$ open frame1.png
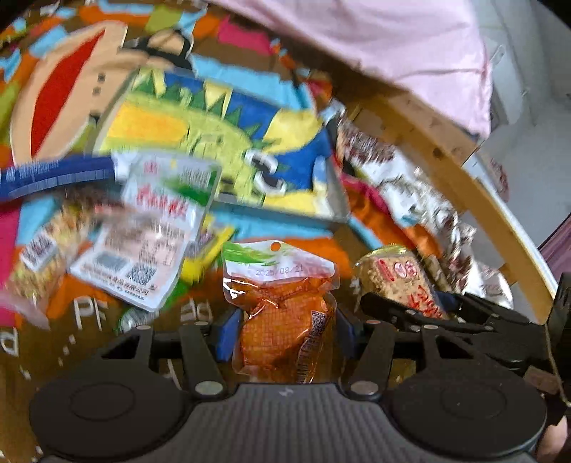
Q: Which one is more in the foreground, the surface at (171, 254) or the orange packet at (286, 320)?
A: orange packet at (286, 320)
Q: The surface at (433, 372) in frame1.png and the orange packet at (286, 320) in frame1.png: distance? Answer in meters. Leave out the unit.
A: 0.08
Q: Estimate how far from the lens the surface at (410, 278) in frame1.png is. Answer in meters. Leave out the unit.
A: 0.22
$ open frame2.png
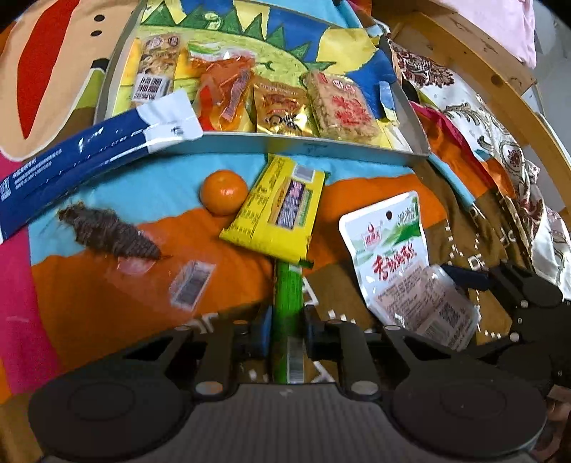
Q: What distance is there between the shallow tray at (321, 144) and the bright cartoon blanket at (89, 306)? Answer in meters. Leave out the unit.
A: 0.22
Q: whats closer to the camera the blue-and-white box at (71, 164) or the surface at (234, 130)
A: blue-and-white box at (71, 164)
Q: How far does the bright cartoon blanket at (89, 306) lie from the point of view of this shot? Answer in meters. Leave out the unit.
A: 0.11
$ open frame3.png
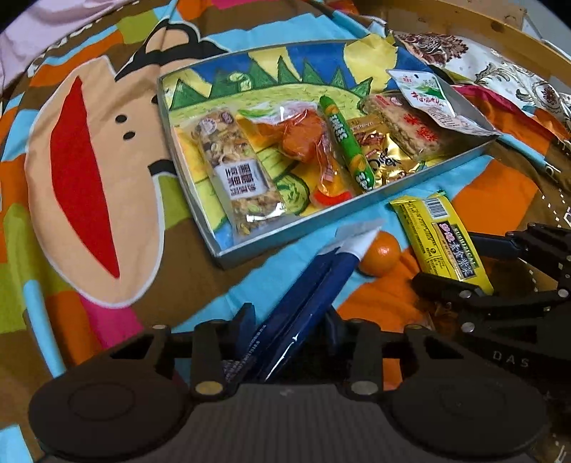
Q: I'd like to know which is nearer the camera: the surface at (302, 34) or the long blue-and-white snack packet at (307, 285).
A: long blue-and-white snack packet at (307, 285)
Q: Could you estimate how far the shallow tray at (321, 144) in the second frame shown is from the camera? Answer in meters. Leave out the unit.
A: 0.22
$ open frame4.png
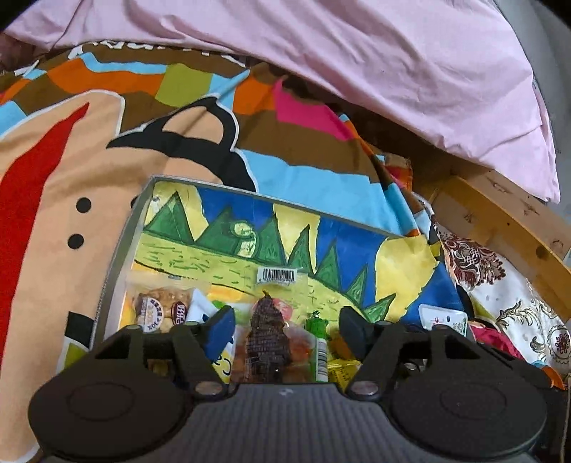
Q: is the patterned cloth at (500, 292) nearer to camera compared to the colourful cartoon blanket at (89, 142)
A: no
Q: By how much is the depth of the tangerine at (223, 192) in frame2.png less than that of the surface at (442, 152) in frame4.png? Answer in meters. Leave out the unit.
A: 0.38
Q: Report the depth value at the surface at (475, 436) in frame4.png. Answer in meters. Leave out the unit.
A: 0.03
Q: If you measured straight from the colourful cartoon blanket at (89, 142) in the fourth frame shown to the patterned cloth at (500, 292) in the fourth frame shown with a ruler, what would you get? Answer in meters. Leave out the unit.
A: 0.58
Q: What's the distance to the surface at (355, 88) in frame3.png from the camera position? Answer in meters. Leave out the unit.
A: 0.29
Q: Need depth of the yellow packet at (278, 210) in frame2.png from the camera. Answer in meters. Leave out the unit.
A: 0.18
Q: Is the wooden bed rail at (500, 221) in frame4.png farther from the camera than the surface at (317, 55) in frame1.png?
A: no
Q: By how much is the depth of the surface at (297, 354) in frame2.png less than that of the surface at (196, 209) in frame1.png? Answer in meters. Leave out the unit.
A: 0.10
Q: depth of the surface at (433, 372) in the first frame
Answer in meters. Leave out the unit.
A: 0.06
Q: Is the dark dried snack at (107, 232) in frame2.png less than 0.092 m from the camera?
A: no
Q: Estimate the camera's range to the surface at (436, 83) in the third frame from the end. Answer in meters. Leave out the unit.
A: 0.37
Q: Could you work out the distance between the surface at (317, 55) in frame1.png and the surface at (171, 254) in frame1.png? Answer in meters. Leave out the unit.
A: 0.69
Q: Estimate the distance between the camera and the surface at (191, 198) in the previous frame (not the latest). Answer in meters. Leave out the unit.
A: 0.18
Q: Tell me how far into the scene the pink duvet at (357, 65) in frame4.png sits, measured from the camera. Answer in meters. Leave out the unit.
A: 0.37
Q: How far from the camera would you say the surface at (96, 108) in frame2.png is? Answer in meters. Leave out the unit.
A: 0.14
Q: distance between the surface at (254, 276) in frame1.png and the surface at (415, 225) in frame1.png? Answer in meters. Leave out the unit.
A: 0.36
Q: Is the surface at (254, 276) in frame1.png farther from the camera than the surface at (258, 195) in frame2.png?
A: no
